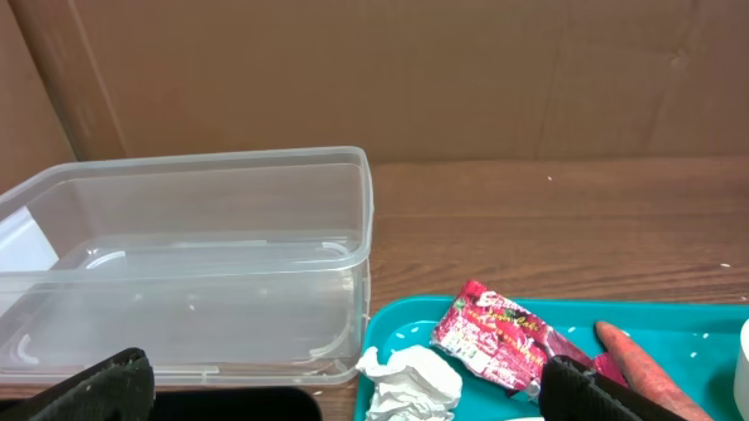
(1) In the wrist view, how should the gripper be shifted to sit in line with the white tissue?
a: right by 1.7 inches, up by 4.7 inches b: right by 1.7 inches, down by 4.7 inches c: left by 1.7 inches, up by 4.7 inches d: left by 1.7 inches, down by 4.7 inches
Solution: b
(2) What move in the plane at right angles to the fingers makes the tool tip face the orange carrot head-on?
a: right by 7.3 inches, up by 4.8 inches b: right by 7.3 inches, down by 4.8 inches c: left by 7.3 inches, down by 4.8 inches d: left by 7.3 inches, up by 4.8 inches
Solution: b
(3) Along the gripper's pointing direction, how far is the fingertip plane from the crinkled red snack wrapper?
a: 1.7 inches b: 6.2 inches c: 3.2 inches
Solution: b
(4) The gripper must shift which way to line up with the tray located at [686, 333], left or right?
a: left b: right
Solution: b
(5) Report the distance the orange carrot lies ahead of the fingertips along the gripper's heading.
a: 7.7 inches b: 4.4 inches c: 2.5 inches d: 1.4 inches
Solution: b
(6) Is the crinkled red snack wrapper leftward or rightward of the gripper?
a: left b: right
Solution: b
